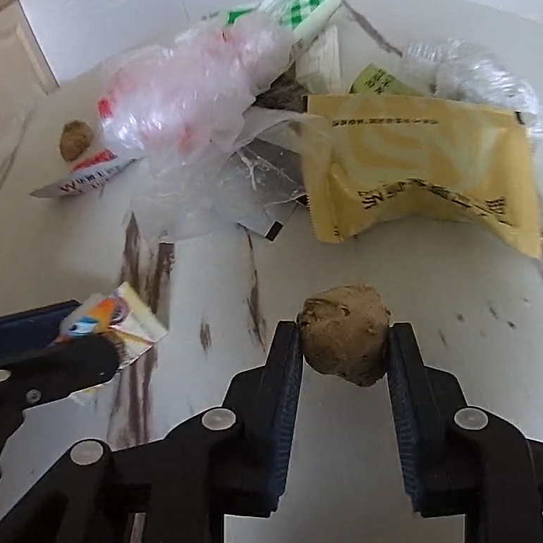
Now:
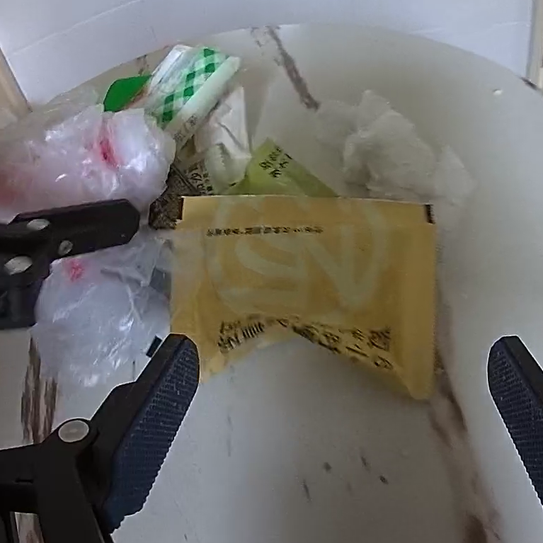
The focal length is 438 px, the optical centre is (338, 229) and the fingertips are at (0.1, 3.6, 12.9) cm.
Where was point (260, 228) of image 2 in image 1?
[383, 119]
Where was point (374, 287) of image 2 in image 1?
[486, 168]
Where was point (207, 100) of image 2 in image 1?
[312, 30]
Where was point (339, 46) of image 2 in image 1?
[405, 7]
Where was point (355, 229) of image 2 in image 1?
[464, 123]
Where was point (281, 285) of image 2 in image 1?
[406, 163]
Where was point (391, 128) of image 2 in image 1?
[474, 61]
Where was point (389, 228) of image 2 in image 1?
[492, 125]
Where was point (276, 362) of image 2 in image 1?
[397, 233]
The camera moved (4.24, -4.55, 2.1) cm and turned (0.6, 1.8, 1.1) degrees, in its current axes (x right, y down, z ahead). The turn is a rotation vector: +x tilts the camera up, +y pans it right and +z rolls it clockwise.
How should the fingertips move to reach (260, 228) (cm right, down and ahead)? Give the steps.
Match in image 1: (383, 119)
Lens distortion: small
Corrected for the turn = (383, 119) rotated by (-0.6, -1.8, -1.1) degrees = (367, 123)
Shift in x = 367 - 260 = 107 px
Pixels from centre = 367 - 338 = 29 px
Depth = (focal length * move right - pixels from centre * move ahead) / shift = (438 * 4.24 - 29 * 2.1) / 107 = (1857.12 - 60.9) / 107 = 1796.22 / 107 = 16.8 cm
Right of the camera = (x - centre x) * depth / focal length = (260 - 338) * 16.8 / 438 = -3.0 cm
Down from the camera = (y - centre y) * depth / focal length = (228 - 229) * 16.8 / 438 = 0.0 cm
Offset = (right, down, depth) - fingertips = (-3.0, 0.0, 16.8) - (0.1, 3.6, 12.9) = (-3.1, -3.6, 3.9) cm
Would closing now pinch that exact spot? no
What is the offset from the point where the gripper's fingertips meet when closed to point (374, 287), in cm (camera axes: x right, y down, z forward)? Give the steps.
Match in image 1: (486, 168)
Lens distortion: small
Corrected for the turn = (486, 168) rotated by (-0.6, -1.8, -1.1) degrees = (469, 171)
Shift in y = 171 - 287 = -116 px
Pixels from centre = 171 - 229 = -58 px
Depth = (focal length * move down - pixels from centre * move ahead) / shift = (438 * (-4.55) - (-58) * 2.1) / (-116) = (-1992.9 - (-121.8)) / (-116) = -1871.1 / (-116) = 16.1 cm
Right of the camera = (x - centre x) * depth / focal length = (374 - 338) * 16.1 / 438 = 1.3 cm
Down from the camera = (y - centre y) * depth / focal length = (287 - 229) * 16.1 / 438 = 2.1 cm
Offset = (right, down, depth) - fingertips = (1.3, 2.1, 16.1) - (0.1, 3.6, 12.9) = (1.2, -1.5, 3.2) cm
Would closing now pinch that exact spot? no
